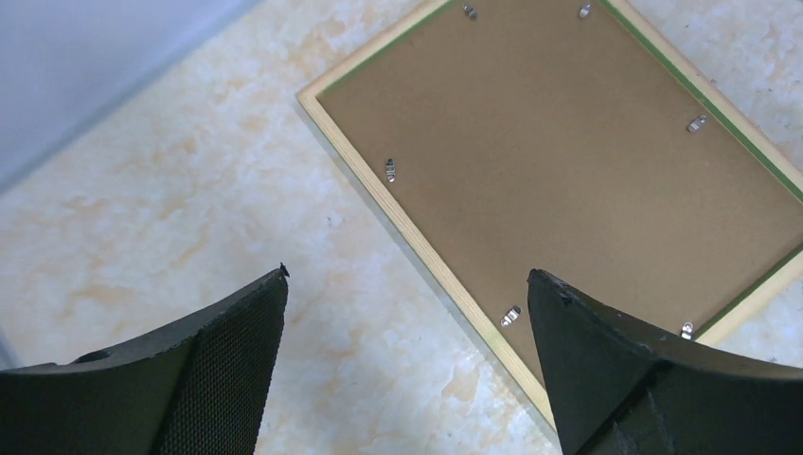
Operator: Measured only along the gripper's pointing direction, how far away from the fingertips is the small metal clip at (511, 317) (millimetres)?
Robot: about 100 millimetres
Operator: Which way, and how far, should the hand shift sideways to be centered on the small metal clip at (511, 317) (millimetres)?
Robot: right: 96 millimetres
